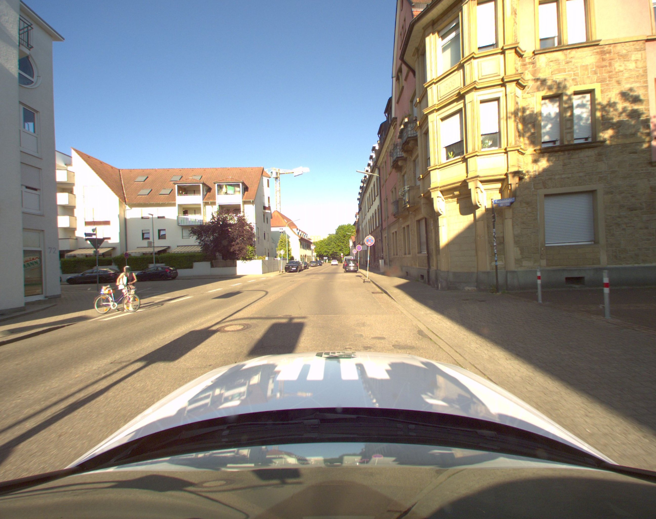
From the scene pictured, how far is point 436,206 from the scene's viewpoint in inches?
386

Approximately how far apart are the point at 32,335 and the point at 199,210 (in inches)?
1162

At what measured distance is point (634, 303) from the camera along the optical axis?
6.19m

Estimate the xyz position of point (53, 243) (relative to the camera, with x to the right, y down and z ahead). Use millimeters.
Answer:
(-14135, -747, 12426)

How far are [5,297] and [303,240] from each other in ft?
185

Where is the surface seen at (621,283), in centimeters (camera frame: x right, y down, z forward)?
(972, 85, 827)

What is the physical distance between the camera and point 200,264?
28545 mm

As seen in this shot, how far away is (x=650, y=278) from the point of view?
26.7 feet

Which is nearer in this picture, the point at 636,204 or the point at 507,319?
the point at 507,319

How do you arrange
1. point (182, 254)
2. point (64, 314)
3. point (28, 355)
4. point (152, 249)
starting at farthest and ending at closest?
point (152, 249) > point (182, 254) > point (64, 314) > point (28, 355)

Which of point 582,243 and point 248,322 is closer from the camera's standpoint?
point 248,322

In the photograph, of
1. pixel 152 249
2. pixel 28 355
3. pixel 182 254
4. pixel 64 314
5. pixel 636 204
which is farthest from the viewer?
pixel 152 249

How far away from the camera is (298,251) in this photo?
57.5 meters

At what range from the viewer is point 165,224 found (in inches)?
1253

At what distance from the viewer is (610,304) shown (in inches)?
247

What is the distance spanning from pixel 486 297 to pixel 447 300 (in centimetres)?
124

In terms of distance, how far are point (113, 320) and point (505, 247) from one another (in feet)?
47.0

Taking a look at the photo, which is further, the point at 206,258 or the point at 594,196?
the point at 206,258

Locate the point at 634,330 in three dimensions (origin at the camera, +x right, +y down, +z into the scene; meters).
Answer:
(5.53, 1.30, 4.50)

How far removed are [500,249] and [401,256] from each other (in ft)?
28.5

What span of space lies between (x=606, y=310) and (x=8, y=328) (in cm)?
1645

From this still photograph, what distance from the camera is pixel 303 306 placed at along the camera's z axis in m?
8.98

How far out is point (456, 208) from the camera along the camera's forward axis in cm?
966
